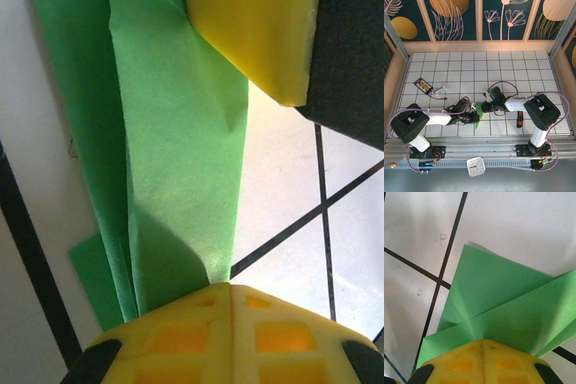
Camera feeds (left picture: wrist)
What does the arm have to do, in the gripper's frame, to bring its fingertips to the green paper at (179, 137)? 1 cm to the left, 4 cm up, 1 cm forward
